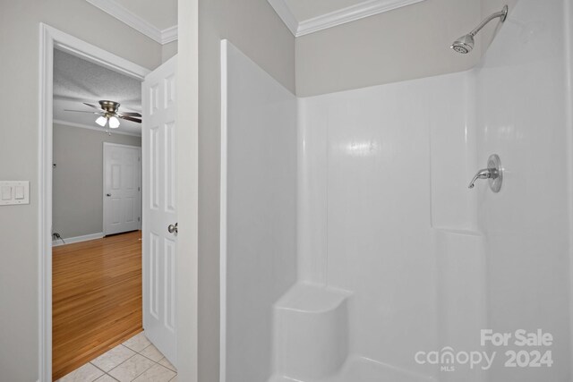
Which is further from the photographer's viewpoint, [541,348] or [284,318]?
[284,318]

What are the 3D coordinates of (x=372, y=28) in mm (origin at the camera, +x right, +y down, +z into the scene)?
(605, -1152, 1798)

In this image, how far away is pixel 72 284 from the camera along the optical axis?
3049mm

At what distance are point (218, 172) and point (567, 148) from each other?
3.89 feet

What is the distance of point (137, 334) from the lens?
2102mm

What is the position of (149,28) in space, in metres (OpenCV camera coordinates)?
(-1.08, -1.29, 2.02)

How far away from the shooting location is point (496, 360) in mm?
1174

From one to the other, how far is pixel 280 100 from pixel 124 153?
5.85 m

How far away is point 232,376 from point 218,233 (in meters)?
0.70

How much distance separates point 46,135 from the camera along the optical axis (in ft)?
4.66

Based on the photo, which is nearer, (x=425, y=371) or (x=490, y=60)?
(x=490, y=60)

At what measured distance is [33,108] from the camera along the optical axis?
54.0 inches

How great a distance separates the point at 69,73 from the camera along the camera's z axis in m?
2.92

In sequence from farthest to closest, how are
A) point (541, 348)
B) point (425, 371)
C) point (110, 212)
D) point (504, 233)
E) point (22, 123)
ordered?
point (110, 212), point (425, 371), point (22, 123), point (504, 233), point (541, 348)

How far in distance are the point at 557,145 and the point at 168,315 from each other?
7.05 feet

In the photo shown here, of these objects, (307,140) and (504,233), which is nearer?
(504,233)

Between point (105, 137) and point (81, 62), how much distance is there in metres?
3.63

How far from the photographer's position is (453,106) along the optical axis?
157 centimetres

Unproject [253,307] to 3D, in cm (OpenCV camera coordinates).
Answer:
(-18, 64, 139)

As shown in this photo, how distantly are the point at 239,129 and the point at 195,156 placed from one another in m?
0.31

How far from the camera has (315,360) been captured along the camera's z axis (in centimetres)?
154

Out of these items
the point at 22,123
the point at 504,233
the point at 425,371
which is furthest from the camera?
the point at 425,371

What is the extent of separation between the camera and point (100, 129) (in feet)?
18.3
